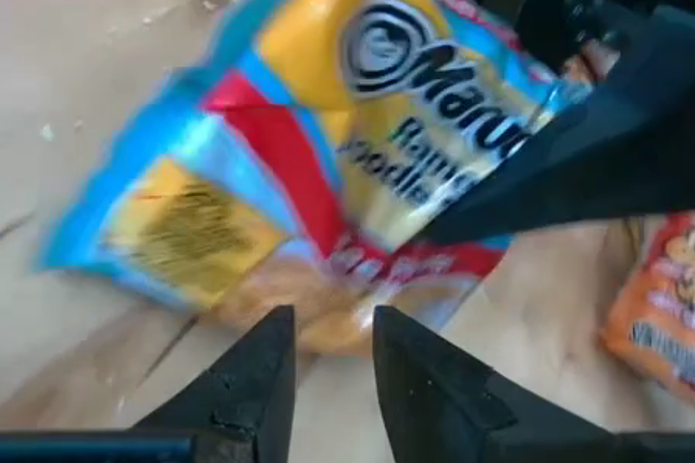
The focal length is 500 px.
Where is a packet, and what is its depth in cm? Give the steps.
Location: (366, 93)
Edges: (205, 314), (480, 8)
Apparent size = √((480 - 205)² + (314 - 8)²) = 411 px
Physical size ≈ 10.2 cm
Distance from the camera = focal length · physical size / apparent size = 500 · 10.2 / 411 = 12.4 cm
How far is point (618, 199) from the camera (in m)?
0.13
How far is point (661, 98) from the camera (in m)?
0.11
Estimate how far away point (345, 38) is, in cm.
10.9
